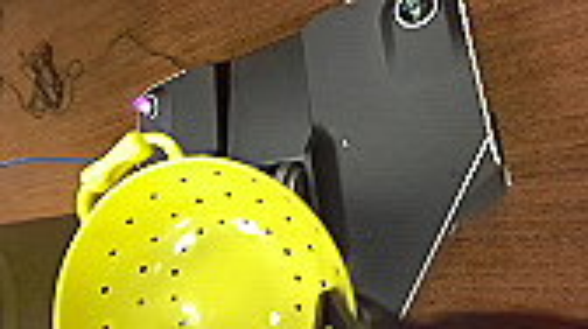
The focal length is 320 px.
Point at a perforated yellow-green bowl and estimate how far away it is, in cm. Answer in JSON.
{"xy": [201, 250], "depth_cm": 15.7}
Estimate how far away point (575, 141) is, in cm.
56.7
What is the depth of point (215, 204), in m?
0.154
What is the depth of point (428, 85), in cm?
41.8
